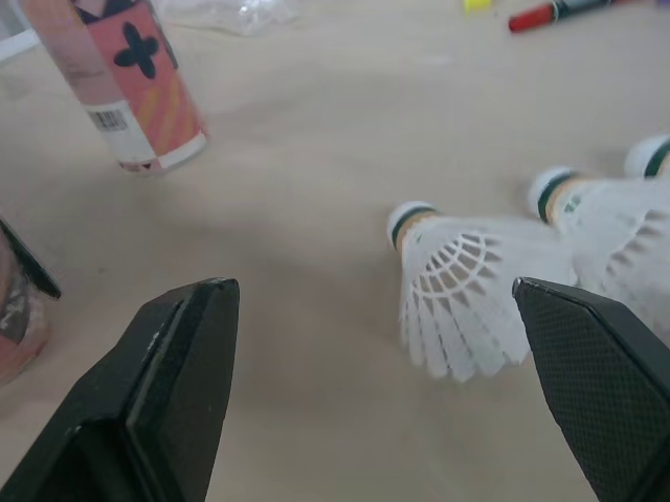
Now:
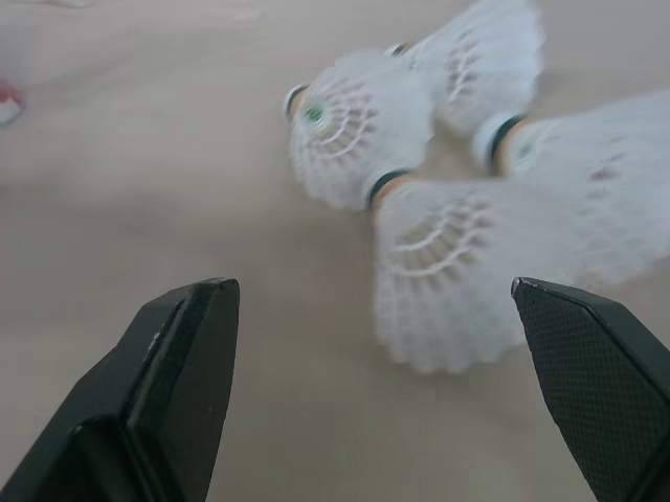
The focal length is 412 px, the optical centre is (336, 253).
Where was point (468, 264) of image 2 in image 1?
moved
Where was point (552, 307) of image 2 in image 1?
on the gripper
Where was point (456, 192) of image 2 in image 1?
moved
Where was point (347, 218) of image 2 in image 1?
hidden
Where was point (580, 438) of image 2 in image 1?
on the gripper
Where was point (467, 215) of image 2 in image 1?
moved
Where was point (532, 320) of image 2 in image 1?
on the gripper
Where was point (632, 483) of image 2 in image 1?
on the gripper
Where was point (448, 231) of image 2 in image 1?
moved
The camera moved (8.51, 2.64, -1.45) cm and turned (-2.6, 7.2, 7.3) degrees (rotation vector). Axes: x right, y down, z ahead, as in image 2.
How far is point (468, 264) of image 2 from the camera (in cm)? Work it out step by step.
In image 1: it moved, so can't triangulate
Estimated depth ≈ 12.6 cm
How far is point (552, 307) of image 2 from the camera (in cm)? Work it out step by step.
In image 1: it moves with the camera, so can't triangulate
Estimated depth ≈ 8.4 cm
